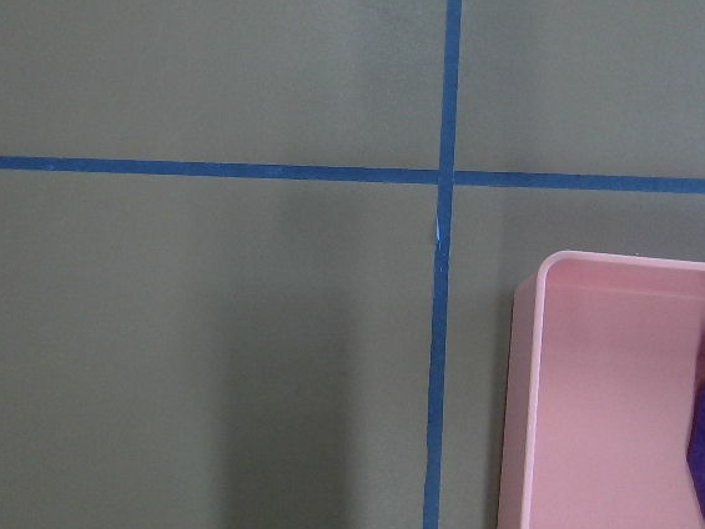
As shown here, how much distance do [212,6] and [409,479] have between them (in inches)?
14.41

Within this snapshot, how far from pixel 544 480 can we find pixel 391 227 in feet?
0.64

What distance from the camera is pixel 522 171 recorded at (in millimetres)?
398

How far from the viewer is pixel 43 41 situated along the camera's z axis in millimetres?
431

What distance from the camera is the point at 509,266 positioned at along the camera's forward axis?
39.5cm

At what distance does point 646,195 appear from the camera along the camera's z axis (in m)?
0.39

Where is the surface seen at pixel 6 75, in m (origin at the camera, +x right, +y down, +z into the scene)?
(-0.265, -0.145, 0.432)

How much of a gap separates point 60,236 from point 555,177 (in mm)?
357

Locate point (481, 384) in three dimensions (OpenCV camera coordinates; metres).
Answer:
(0.086, 0.081, 0.391)

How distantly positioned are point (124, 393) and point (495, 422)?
0.26 metres

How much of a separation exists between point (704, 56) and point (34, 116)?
0.48 meters

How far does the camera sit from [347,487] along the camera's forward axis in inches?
15.48

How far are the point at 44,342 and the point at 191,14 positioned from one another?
0.27 metres

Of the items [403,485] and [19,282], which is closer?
[403,485]

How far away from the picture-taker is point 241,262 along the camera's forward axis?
409 mm

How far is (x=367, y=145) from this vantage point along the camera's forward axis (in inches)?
16.05

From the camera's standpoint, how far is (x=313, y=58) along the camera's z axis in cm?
41.4

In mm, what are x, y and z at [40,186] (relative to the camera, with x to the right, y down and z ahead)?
(-233, -58, 424)

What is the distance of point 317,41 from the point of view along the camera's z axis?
0.41m

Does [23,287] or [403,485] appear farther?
[23,287]
